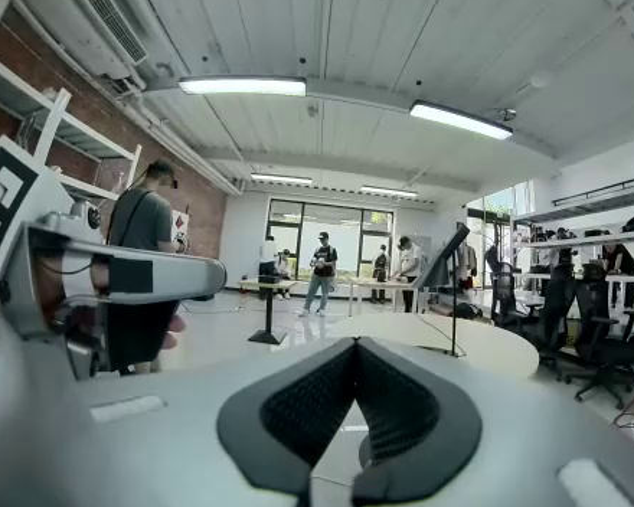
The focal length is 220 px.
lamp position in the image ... (448,252)
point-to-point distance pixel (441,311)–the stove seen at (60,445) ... Stove not visible.
